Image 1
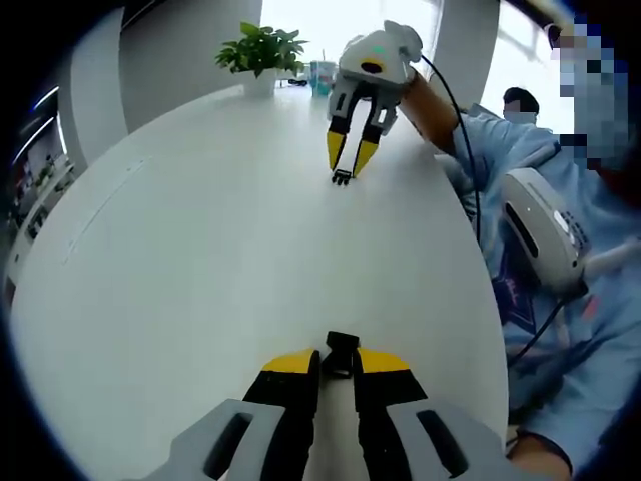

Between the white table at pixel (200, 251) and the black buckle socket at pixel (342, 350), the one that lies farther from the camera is the white table.
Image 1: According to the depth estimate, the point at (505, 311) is 17.6 centimeters from the camera.
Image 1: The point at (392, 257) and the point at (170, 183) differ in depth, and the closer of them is the point at (392, 257).
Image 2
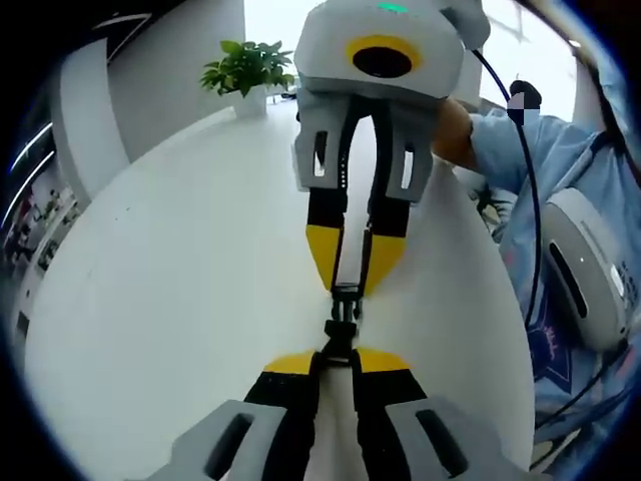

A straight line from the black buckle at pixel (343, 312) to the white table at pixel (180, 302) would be 13.9 centimeters long.
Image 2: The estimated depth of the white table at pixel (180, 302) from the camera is 14.8 centimeters.
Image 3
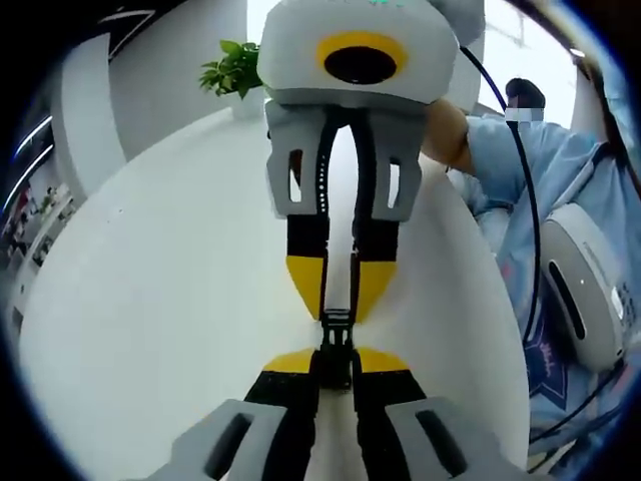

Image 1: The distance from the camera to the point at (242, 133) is 34.3 centimeters.
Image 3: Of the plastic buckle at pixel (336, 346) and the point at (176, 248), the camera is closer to the plastic buckle at pixel (336, 346).
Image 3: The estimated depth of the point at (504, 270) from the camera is 19.4 centimeters.
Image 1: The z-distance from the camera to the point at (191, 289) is 14.0 centimeters.
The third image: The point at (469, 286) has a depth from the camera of 15.5 centimeters.
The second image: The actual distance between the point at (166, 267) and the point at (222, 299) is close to 9.2 centimeters.
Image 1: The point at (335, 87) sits 20.0 centimeters from the camera.
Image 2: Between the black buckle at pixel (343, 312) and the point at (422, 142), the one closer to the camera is the point at (422, 142).
